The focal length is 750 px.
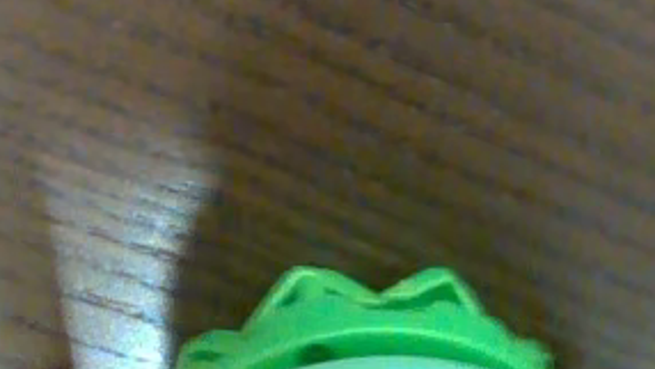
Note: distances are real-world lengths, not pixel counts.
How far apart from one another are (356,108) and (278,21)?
0.013 metres

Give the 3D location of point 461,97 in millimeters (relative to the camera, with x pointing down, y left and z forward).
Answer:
(-9, -14, 81)

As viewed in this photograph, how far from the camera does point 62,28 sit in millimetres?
76

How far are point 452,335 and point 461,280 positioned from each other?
0.016 metres

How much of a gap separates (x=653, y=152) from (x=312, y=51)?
0.132ft

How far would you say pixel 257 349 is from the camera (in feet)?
0.246

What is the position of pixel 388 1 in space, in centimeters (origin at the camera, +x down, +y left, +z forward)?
(-1.9, -0.6, 7.6)

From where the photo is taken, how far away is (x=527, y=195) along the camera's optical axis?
86mm

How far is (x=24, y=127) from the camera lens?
3.13 inches

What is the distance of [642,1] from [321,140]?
3.7 cm

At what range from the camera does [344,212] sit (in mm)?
85

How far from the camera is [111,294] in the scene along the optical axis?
88 millimetres

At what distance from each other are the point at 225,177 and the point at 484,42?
0.104 feet

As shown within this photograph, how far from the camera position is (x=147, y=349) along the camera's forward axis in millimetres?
91

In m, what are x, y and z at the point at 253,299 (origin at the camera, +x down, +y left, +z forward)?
(0.014, 0.009, 0.089)

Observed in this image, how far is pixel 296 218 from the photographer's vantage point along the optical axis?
85 millimetres

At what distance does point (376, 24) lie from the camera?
0.077m
